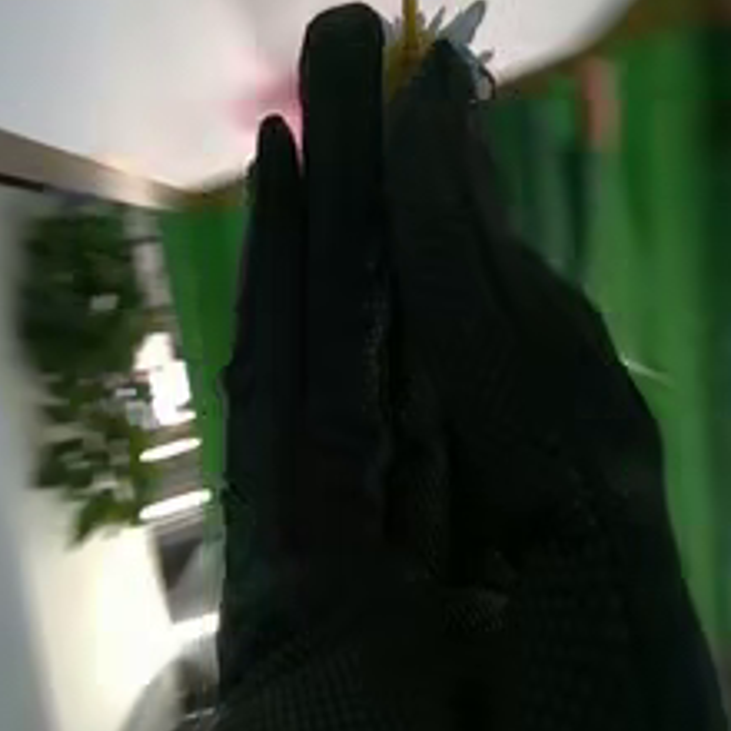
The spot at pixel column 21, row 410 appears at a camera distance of 1.9 m.
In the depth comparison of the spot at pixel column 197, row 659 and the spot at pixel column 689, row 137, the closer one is the spot at pixel column 689, row 137.
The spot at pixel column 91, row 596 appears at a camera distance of 2.3 m.
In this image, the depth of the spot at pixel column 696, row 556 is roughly 1.3 m.
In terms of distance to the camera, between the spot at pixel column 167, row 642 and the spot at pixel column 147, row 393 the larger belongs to the spot at pixel column 167, row 642.
